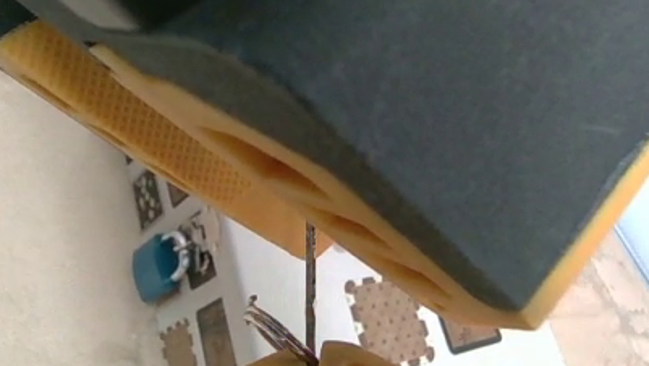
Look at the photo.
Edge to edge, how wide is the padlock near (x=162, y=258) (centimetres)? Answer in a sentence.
The real-world width of the padlock near (x=162, y=258) is close to 2.3 cm.
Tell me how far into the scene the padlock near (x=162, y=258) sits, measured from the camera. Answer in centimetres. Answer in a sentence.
Along the camera's viewing axis, the padlock near (x=162, y=258) is 27.5 cm out.
